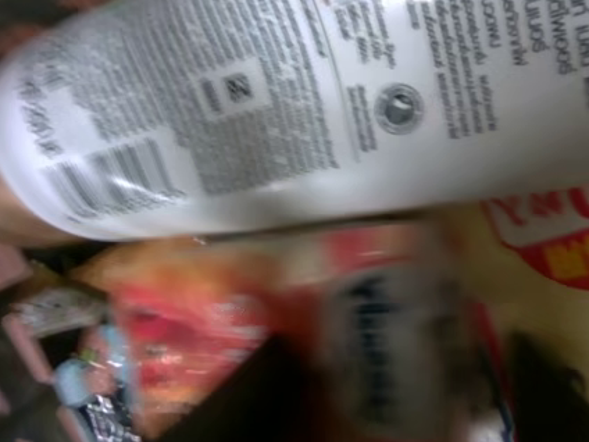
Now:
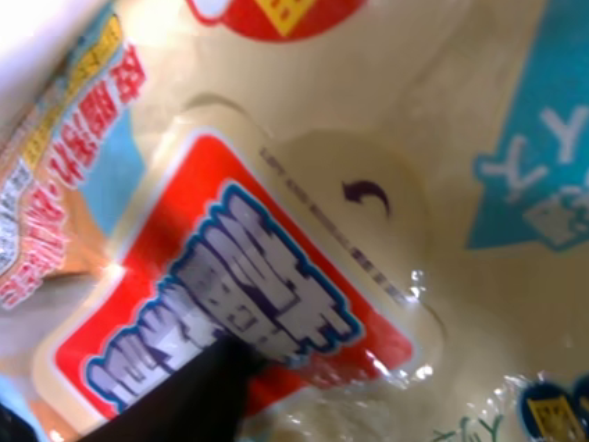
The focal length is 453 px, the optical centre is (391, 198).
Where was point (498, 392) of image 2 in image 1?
out of view
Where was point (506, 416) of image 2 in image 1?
out of view
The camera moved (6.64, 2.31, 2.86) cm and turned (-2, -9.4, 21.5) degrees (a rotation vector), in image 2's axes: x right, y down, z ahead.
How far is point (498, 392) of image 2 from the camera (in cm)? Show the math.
Same point in image 1: out of view, so can't triangulate
Estimated depth ~ 6.5 cm
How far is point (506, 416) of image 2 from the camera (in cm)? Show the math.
Same point in image 1: out of view, so can't triangulate
Estimated depth ~ 6.6 cm
